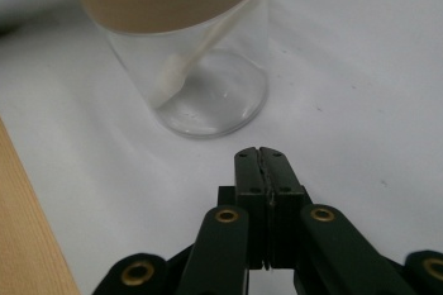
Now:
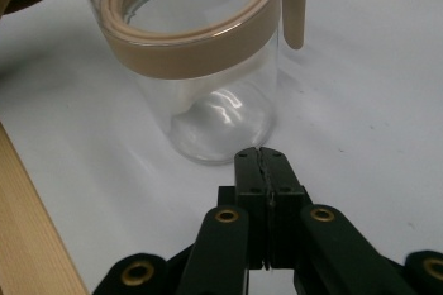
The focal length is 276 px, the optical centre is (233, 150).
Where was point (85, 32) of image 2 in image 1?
out of view
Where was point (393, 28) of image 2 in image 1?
out of view
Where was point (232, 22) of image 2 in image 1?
out of view
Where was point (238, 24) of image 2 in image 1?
out of view
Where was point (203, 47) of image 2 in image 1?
out of view
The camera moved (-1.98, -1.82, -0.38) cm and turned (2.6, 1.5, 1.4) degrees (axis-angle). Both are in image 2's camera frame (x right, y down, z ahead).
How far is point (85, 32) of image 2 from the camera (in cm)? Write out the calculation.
Same point in image 1: out of view, so can't triangulate
Depth ≈ 25.9 cm
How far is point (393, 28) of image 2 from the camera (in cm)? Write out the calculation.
Same point in image 1: out of view, so can't triangulate
Depth ≈ 22.1 cm
